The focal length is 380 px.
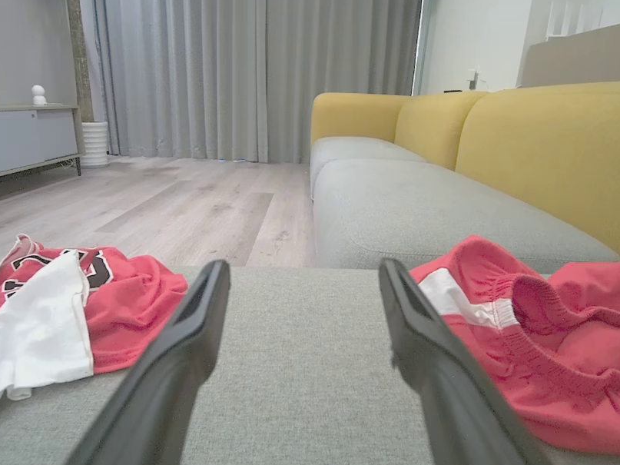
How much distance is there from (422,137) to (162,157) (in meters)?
2.600

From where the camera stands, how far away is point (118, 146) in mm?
3716

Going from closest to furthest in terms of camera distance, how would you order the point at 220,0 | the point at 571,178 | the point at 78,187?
1. the point at 571,178
2. the point at 78,187
3. the point at 220,0

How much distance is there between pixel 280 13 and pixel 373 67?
975 millimetres

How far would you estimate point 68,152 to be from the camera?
258.3 centimetres

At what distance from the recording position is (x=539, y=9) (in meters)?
1.698

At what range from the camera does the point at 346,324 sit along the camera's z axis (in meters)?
0.351

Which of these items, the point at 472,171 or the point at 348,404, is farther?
the point at 472,171

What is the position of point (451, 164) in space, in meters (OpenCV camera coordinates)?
(0.655, -0.313, 1.760)

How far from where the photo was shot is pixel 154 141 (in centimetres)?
370.4

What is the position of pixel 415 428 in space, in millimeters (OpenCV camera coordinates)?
(69, 129, 243)

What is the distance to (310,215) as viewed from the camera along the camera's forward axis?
206.4cm

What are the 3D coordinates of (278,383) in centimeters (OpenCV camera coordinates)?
(-2.3, 11.3, 27.6)

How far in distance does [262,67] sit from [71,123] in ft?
5.628

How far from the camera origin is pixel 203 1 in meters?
3.329

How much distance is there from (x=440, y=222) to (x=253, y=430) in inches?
24.80

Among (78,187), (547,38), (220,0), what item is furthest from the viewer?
(220,0)

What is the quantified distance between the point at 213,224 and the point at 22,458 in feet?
5.448

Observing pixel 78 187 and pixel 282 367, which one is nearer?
pixel 282 367

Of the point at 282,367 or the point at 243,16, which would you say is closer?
the point at 282,367

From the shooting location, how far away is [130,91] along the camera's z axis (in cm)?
356.3

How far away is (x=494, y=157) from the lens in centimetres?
136.2

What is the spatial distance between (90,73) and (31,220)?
88.12 inches
